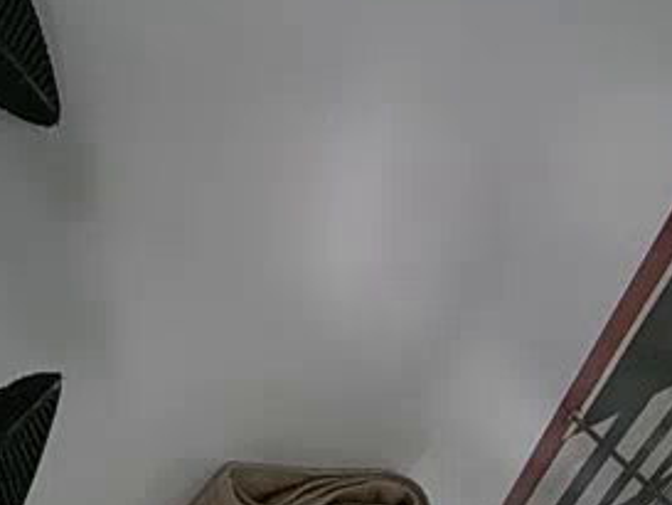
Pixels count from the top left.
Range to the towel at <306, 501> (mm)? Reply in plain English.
From the viewpoint of this photo, the towel at <306, 501> is 364 mm away.
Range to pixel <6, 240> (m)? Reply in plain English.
The range from the camera to pixel <6, 240> is 0.179 m.
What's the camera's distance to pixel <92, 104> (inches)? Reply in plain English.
The camera is separated from pixel <92, 104> by 6.7 in.
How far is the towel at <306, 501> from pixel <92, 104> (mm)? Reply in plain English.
The real-world distance between the towel at <306, 501> and pixel <92, 104> is approximately 298 mm.
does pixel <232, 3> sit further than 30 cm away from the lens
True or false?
False.
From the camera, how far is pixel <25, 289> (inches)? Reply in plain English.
From where the picture was taken, pixel <25, 289> is about 7.6 in away.
